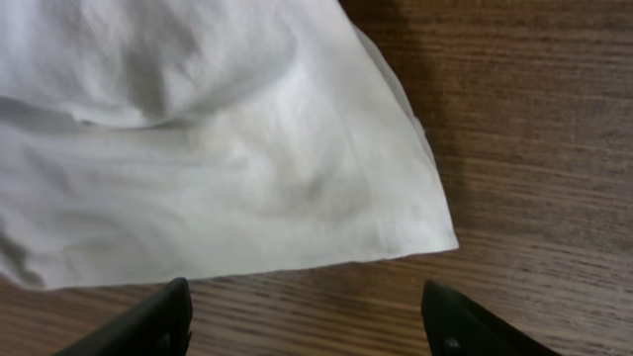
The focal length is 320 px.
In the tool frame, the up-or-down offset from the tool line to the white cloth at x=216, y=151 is 2.9 cm up.
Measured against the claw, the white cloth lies left.
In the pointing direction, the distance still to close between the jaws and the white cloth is 4.3 cm.
